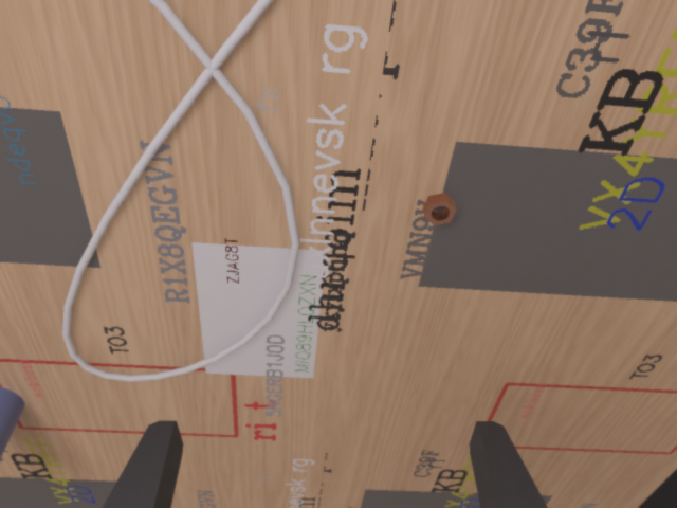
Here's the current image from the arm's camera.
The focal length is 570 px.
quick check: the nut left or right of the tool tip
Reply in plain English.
Right.
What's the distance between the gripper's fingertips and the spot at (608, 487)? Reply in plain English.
Something like 431 millimeters.
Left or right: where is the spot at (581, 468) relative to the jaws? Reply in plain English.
For the spot at (581, 468), it's right.
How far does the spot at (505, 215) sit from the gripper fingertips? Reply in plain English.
It's 181 millimeters.
